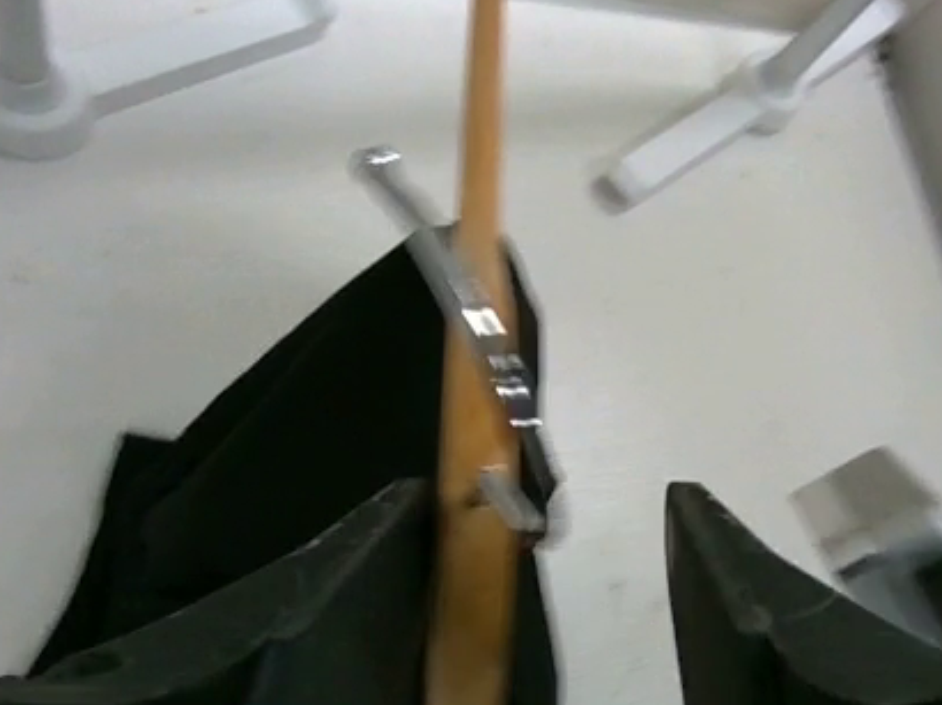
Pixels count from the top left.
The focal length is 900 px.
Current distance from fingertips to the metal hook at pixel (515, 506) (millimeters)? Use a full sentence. From the end effector fingertips to the metal hook at pixel (515, 506) it is 8 mm.
